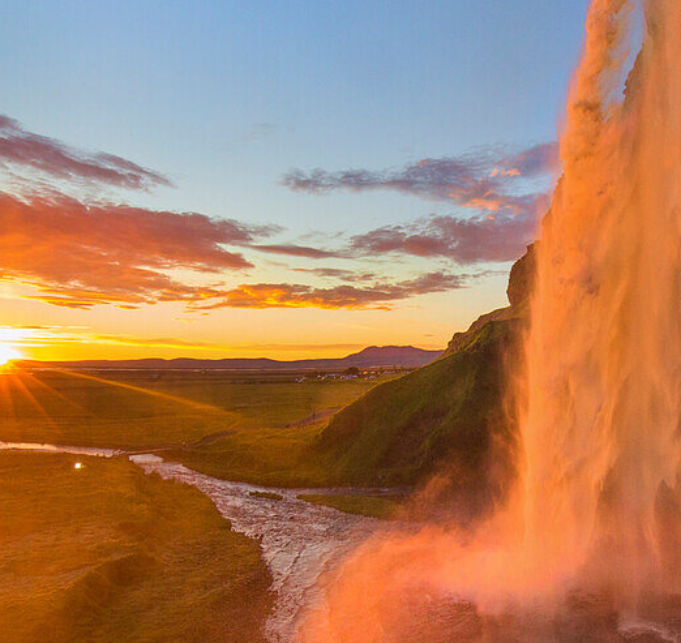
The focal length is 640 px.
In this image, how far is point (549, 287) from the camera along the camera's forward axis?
29.7m

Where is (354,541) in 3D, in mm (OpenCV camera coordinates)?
(1032, 10593, 32768)

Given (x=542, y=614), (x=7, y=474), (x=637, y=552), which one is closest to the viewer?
(x=542, y=614)

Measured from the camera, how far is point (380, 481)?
148 ft

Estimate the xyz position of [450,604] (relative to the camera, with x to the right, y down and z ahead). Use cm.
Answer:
(410, 980, 2319)

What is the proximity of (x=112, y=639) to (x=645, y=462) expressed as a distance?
2086 centimetres

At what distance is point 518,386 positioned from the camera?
41.4 m

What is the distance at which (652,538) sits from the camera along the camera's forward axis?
25.7 m

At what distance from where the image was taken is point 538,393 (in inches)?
1209

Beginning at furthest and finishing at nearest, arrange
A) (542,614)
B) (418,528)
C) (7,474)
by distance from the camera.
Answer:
(7,474)
(418,528)
(542,614)

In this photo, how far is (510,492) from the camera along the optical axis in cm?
3576

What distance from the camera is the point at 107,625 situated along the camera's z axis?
78.6 ft

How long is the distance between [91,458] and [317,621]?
136 ft

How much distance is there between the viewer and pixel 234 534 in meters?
34.8

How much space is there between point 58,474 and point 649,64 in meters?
47.5

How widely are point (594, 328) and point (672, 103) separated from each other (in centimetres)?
1029

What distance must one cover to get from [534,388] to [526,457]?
4236 millimetres

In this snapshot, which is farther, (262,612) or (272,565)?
(272,565)

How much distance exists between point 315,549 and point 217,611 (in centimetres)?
809

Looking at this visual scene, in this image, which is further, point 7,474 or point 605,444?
point 7,474

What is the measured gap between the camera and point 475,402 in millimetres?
43368

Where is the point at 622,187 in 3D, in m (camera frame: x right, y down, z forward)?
(12.19, -5.79, 25.68)

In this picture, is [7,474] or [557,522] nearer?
[557,522]
